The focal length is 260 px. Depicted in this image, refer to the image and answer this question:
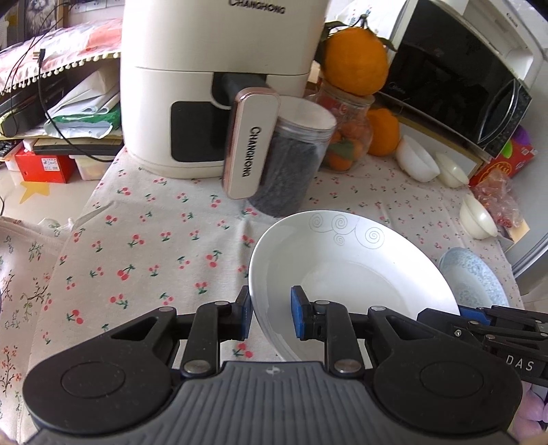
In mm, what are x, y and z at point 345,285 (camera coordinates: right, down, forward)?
(55, 39, 183)

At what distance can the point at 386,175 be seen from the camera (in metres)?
0.427

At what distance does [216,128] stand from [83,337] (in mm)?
235

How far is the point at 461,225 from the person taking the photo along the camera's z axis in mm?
417

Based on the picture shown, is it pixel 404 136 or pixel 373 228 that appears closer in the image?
pixel 373 228

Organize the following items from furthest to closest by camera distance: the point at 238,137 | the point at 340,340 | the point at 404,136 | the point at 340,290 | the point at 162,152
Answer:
the point at 404,136 → the point at 162,152 → the point at 238,137 → the point at 340,290 → the point at 340,340

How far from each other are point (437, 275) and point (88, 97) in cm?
75.5

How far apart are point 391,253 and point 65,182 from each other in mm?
877

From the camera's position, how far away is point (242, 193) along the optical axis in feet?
0.832

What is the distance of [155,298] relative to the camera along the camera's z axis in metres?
0.200

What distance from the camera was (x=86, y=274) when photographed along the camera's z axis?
7.51 inches

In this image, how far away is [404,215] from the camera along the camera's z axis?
1.209 ft

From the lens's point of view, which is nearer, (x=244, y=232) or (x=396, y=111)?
(x=244, y=232)

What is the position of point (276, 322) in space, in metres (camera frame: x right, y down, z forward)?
(0.002, 0.048, 0.132)

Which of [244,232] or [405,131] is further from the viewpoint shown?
[405,131]

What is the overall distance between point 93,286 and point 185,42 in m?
0.230

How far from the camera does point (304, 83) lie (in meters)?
0.257

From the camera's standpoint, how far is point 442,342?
0.201ft

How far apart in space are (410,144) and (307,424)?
22.33 inches

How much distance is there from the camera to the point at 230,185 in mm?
239

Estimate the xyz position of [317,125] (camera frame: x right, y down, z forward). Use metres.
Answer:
(0.041, -0.097, 0.214)

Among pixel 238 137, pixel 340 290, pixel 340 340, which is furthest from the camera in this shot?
pixel 238 137

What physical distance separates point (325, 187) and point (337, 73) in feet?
0.519
